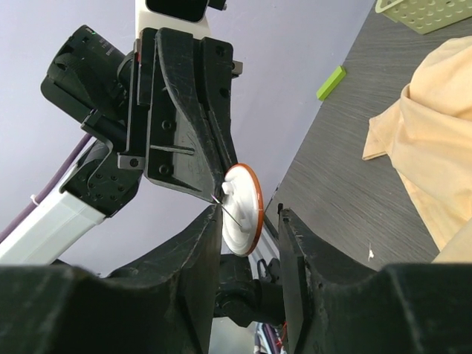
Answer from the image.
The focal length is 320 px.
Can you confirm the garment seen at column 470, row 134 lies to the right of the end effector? Yes.
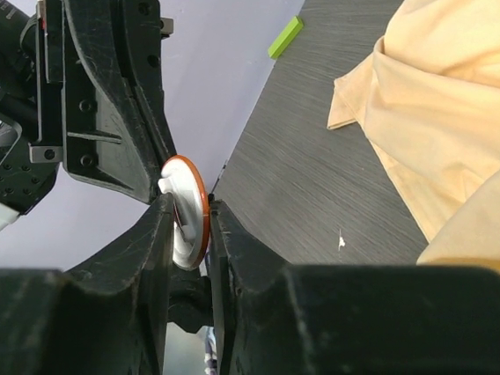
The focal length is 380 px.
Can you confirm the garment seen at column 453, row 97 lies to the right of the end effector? Yes.
